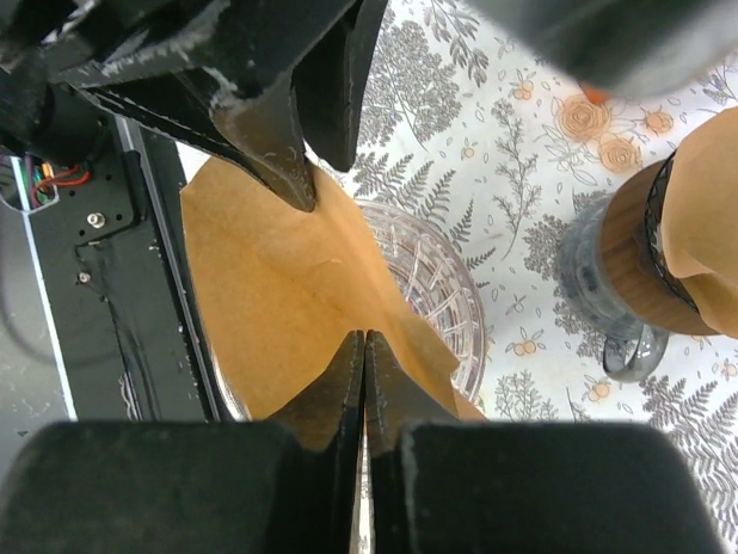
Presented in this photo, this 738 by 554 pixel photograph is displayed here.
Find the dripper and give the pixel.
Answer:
[442,276]

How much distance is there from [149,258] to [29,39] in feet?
1.128

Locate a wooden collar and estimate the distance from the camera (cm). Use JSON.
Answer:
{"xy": [633, 258], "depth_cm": 25.4}

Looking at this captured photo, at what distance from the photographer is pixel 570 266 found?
0.335 m

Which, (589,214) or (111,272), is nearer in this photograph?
(589,214)

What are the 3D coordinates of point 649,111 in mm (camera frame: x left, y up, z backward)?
(-220, 130, -364)

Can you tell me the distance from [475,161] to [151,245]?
297 millimetres

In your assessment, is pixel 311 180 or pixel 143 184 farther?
pixel 143 184

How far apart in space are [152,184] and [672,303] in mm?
426

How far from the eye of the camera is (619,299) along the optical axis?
0.845 ft

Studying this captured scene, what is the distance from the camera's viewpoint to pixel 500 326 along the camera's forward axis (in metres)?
0.368

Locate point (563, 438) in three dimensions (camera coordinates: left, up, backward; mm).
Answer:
(-14, -11, -32)

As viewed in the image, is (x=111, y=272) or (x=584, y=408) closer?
(x=584, y=408)

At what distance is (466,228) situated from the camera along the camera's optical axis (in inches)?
14.93

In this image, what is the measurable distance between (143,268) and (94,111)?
0.493 ft

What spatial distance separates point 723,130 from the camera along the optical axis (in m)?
0.196

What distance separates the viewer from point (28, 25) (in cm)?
10.4

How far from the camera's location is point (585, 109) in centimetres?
37.2

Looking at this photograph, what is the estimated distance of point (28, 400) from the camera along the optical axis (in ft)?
1.408
